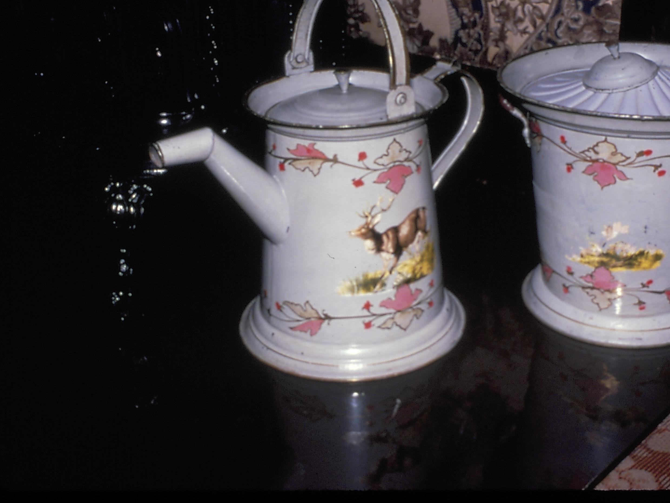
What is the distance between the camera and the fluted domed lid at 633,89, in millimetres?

1084 millimetres.

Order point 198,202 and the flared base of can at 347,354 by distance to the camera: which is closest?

The flared base of can at 347,354.

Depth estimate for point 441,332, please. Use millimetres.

1127 millimetres.

